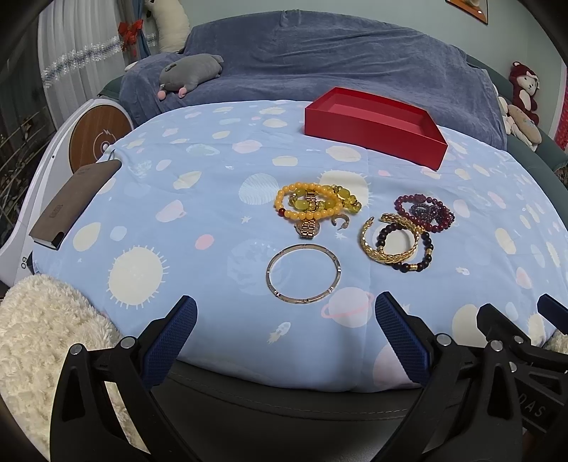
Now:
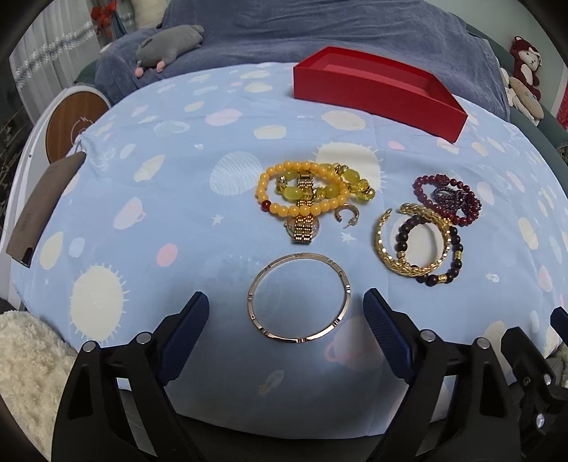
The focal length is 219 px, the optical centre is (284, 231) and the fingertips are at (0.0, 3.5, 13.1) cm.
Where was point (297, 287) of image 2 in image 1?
[302, 266]
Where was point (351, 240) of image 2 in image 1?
[343, 237]
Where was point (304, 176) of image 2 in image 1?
[309, 193]
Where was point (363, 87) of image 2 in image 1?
[360, 126]
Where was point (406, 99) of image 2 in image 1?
[397, 136]
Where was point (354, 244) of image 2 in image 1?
[344, 240]
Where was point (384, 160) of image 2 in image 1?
[372, 184]
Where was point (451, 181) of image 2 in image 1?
[427, 199]
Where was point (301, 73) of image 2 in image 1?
[311, 113]
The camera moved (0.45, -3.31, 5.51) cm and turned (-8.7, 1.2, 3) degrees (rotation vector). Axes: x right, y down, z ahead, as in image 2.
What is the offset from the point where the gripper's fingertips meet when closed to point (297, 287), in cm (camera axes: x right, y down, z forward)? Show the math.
Same point in image 1: (302, 266)
Lens distortion: small
Corrected for the turn = (302, 266) rotated by (8.7, -1.2, -3) degrees = (298, 232)
Disparity in y = 232 - 287 = -55 px
Pixels from centre = 232 - 231 = 1 px
Depth = (focal length * move down - pixels from centre * move ahead) / disparity = (219 * (-3.31) - 1 * 5.51) / (-55) = (-724.89 - 5.51) / (-55) = -730.4 / (-55) = 13.3 cm
Right of the camera = (x - centre x) * depth / focal length = (297 - 284) * 13.3 / 219 = 0.8 cm
Down from the camera = (y - centre y) * depth / focal length = (287 - 231) * 13.3 / 219 = 3.4 cm
Offset = (right, down, depth) - fingertips = (0.8, 3.4, 13.3) - (0.0, 3.5, 13.1) = (0.8, -0.1, 0.2) cm
Is that point where the fingertips would close? yes
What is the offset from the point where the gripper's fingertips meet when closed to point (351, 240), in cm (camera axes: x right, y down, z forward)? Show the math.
Same point in image 1: (343, 237)
Lens distortion: small
Corrected for the turn = (343, 237) rotated by (8.7, -1.2, -3) degrees = (338, 201)
Disparity in y = 201 - 240 = -39 px
Pixels from centre = 201 - 231 = -30 px
Depth = (focal length * move down - pixels from centre * move ahead) / disparity = (219 * (-3.31) - (-30) * 5.51) / (-39) = (-724.89 - (-165.3)) / (-39) = -559.59 / (-39) = 14.3 cm
Right of the camera ≈ 4.6 cm
Down from the camera ≈ 0.6 cm
Offset = (right, down, depth) - fingertips = (4.6, 0.6, 14.3) - (0.0, 3.5, 13.1) = (4.6, -2.9, 1.2) cm
Is that point where the fingertips would close? no
